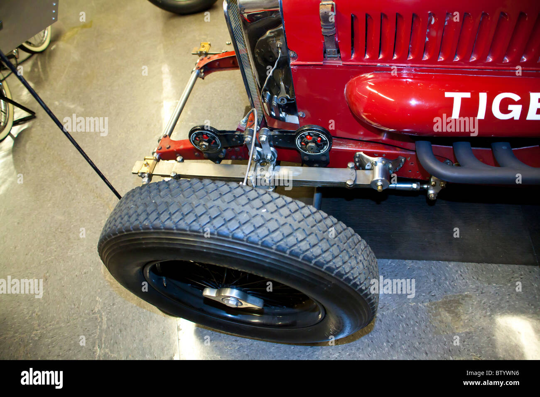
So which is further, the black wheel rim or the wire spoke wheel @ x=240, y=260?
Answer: black wheel rim
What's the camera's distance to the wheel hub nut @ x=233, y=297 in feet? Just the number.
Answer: 4.7
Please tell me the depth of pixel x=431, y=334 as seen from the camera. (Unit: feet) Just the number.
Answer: 5.3
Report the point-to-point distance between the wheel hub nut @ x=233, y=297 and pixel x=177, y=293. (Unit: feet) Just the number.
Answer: 0.7
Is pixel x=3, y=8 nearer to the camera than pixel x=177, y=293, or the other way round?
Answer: pixel x=3, y=8
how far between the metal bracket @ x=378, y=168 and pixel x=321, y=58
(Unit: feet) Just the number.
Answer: 1.2
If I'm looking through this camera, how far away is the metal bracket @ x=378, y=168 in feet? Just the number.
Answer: 4.9
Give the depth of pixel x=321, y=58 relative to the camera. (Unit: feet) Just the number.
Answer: 4.5
